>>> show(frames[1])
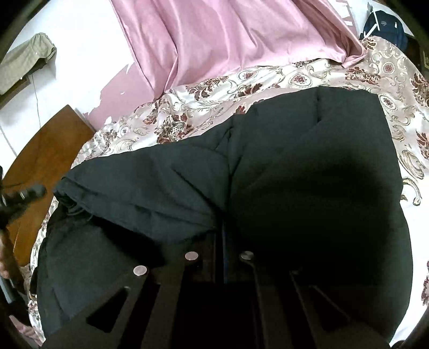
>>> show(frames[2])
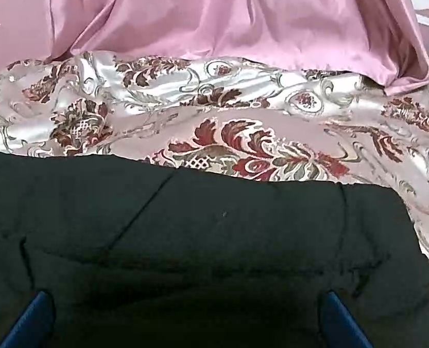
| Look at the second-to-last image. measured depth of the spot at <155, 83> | 729 mm. |
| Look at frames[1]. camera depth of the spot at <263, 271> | 66 mm. |
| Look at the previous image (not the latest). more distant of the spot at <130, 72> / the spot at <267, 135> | The spot at <130, 72>. |
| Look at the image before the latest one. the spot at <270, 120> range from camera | 125 mm. |
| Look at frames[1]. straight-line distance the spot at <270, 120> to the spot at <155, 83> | 850 mm. |
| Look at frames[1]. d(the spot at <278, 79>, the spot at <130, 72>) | 907 mm. |
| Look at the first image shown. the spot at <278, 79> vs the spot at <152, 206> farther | The spot at <278, 79>. |
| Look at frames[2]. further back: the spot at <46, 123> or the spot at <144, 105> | The spot at <144, 105>. |
